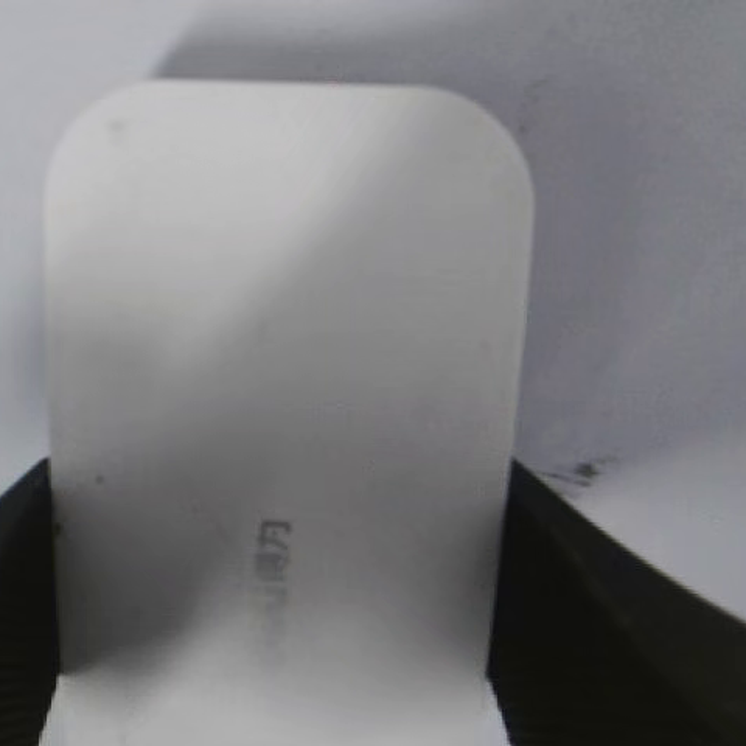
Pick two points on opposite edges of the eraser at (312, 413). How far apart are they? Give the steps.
Physical span ≈ 5.8 cm
Opposite edges: (50, 413), (515, 413)
Apparent span = 515 - 50 = 465 px
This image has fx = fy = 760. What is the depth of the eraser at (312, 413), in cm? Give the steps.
Depth = focal length · physical span / apparent span = 760 · 5.8 / 465 = 9.5 cm
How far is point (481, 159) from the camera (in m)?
0.089
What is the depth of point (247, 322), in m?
0.093
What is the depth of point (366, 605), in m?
0.100
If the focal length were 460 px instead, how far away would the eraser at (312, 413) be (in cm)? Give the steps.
Depth = focal length · physical span / apparent span = 460 · 5.8 / 465 = 5.7 cm
